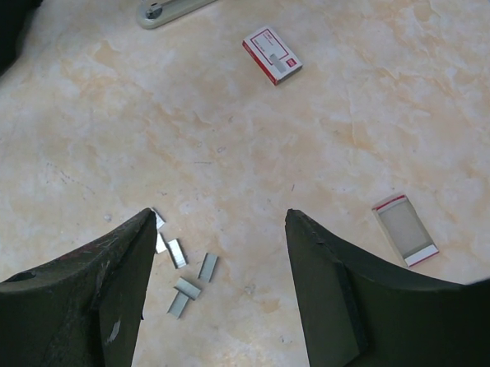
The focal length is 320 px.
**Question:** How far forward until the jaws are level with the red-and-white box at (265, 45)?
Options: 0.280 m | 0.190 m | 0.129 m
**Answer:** 0.280 m

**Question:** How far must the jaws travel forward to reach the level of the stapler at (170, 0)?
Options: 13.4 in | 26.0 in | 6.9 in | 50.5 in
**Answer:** 13.4 in

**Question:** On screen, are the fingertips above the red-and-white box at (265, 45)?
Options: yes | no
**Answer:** no

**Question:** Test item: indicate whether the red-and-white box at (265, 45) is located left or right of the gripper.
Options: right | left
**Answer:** right

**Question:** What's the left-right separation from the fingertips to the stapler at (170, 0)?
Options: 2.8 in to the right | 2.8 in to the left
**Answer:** 2.8 in to the left

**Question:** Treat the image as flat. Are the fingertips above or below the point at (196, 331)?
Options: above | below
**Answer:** above

